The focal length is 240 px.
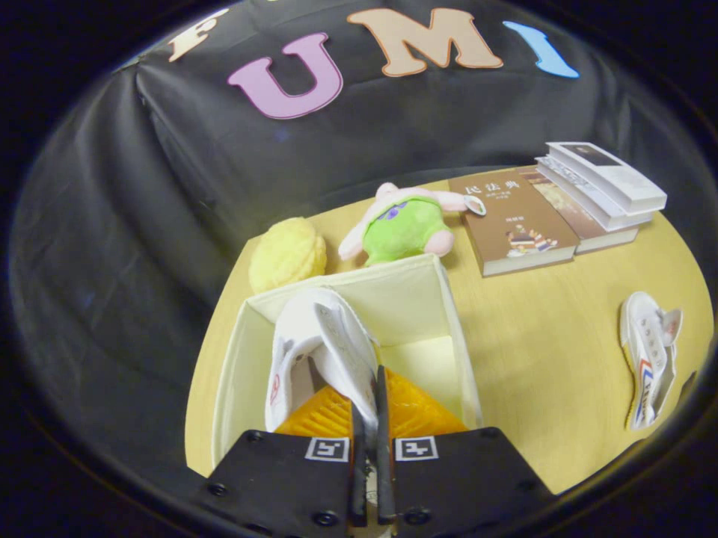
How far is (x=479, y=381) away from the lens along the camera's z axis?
0.240 m

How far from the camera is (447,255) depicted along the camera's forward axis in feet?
1.279

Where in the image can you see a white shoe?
(320,336)

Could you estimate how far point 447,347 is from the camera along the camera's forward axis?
281 mm

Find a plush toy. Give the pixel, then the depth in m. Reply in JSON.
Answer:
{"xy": [405, 224], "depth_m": 0.334}

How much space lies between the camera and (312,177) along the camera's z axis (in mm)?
718

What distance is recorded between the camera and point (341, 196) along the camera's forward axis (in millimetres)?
778

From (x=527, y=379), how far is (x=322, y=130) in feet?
2.553

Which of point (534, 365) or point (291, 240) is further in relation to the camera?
point (291, 240)

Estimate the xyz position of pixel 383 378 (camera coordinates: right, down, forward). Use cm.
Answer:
(1.3, 6.9, 12.2)

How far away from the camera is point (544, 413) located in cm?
17.3

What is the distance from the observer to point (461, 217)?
0.423m

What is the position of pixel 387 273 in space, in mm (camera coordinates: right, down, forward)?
(23, 4, 193)

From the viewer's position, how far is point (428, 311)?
0.232m

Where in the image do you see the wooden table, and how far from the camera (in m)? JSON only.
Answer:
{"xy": [547, 351], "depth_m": 0.226}

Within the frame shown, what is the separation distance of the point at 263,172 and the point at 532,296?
794mm

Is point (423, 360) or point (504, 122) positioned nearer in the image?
point (423, 360)

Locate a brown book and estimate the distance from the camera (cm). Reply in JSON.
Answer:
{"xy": [521, 224], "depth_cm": 33.5}

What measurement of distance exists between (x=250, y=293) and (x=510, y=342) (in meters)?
0.546

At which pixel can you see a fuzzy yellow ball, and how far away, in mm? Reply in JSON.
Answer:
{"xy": [287, 254], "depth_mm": 435}

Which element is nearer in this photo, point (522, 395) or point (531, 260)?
point (522, 395)

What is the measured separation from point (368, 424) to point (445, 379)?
8.41 inches

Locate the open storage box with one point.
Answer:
[458,336]
